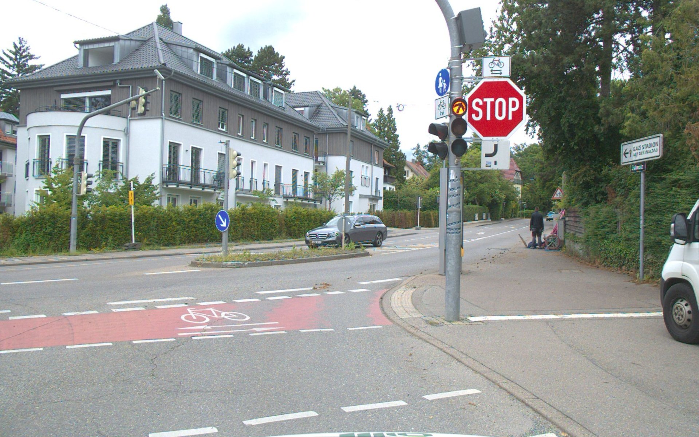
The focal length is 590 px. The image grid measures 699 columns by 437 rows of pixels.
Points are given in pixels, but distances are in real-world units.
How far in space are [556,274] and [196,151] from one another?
28.8m

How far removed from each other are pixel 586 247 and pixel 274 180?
3203 cm

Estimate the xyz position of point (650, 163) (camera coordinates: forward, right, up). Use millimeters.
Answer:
(14255, 7149, 1195)

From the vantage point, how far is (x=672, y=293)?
7685 mm

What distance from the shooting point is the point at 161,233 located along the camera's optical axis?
93.1 ft

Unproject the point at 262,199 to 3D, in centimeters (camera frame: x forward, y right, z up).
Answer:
(3963, -625, 103)

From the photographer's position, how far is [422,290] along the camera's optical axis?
12.3 metres

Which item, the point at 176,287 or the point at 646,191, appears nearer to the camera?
the point at 176,287

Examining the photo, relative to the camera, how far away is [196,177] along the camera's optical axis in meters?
38.5

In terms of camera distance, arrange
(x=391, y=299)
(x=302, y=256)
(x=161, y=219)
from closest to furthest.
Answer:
(x=391, y=299)
(x=302, y=256)
(x=161, y=219)

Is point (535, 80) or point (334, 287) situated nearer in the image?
point (334, 287)

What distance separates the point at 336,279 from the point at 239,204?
24.0 meters

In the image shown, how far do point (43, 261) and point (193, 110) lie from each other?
17.9 metres

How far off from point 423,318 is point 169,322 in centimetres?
375

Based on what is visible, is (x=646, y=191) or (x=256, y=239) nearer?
(x=646, y=191)

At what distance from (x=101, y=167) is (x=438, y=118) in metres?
30.5

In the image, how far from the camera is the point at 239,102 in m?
42.2

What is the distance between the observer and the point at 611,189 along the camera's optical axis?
17.3 metres

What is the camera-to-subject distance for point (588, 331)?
798cm

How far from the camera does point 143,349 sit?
664 centimetres

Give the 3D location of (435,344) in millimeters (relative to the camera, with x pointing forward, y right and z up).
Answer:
(7317, 994, -1535)

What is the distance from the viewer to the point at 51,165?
34.4 metres

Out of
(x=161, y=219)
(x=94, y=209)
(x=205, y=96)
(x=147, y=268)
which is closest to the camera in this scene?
(x=147, y=268)
